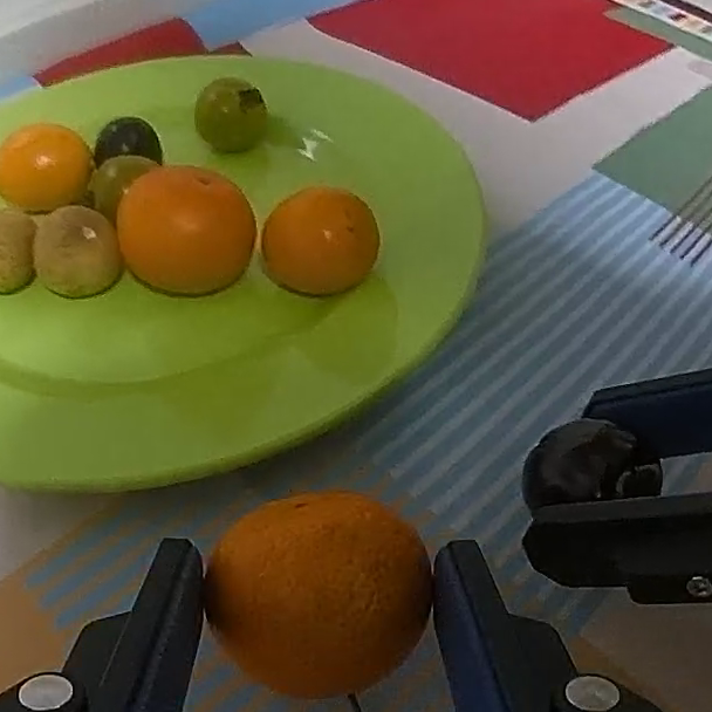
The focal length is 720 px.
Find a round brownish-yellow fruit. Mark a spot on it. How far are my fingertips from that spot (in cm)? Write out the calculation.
Where the fingertips would meet: pixel (316, 562), depth ≈ 13.1 cm
Round brownish-yellow fruit: pixel (315, 593), depth ≈ 11.1 cm
Ahead = object depth − fingertip depth = 11.1 − 13.1 = -2.0 cm
Right of the fingertips ≈ 0.0 cm
Down from the fingertips ≈ 0.0 cm
Straight-line distance = √(ahead² + right² + down²) = √((-2.0)² + 0.0² + 0.0²) = 2.0 cm
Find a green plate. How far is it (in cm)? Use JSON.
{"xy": [134, 387], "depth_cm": 18.9}
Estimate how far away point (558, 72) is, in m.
0.331
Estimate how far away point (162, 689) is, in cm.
8.7
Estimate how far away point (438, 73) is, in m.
0.325
